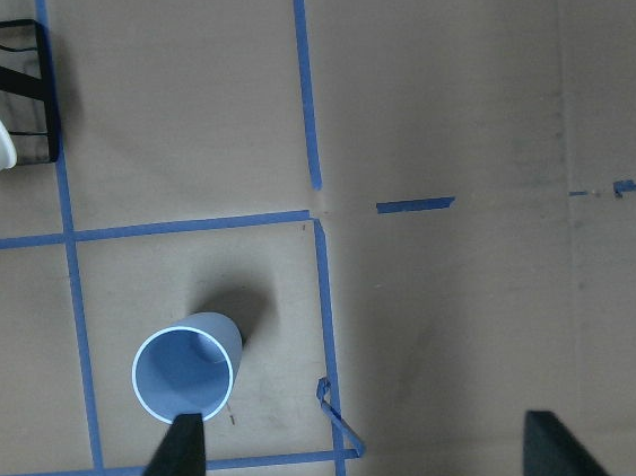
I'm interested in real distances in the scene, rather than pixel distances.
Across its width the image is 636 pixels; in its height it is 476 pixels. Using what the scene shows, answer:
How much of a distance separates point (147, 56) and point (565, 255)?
43.5 centimetres

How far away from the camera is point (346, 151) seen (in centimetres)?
48.9

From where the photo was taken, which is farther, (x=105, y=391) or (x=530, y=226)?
(x=105, y=391)

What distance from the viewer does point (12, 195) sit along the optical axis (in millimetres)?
504

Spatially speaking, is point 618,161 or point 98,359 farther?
point 98,359

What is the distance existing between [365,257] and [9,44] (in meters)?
0.39

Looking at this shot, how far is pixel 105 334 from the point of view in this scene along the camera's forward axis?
1.693 feet

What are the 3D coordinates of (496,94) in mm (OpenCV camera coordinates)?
(165, -134, 478)

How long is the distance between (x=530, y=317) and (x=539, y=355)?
0.04 metres

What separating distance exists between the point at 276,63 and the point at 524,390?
0.39 metres

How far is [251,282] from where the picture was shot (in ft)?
1.66

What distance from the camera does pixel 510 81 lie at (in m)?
0.48

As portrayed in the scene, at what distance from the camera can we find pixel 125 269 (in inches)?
20.02

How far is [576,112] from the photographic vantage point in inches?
18.78

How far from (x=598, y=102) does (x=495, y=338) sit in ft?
0.79

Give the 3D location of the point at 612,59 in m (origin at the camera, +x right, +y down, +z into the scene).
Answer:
(0.271, -0.165, 0.471)

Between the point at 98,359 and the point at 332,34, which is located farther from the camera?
the point at 98,359

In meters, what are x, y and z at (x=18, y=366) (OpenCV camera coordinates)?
(-0.295, 0.126, 0.521)

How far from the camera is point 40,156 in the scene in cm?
49.6

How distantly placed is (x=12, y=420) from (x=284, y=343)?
0.926 feet

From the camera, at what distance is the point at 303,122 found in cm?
48.8
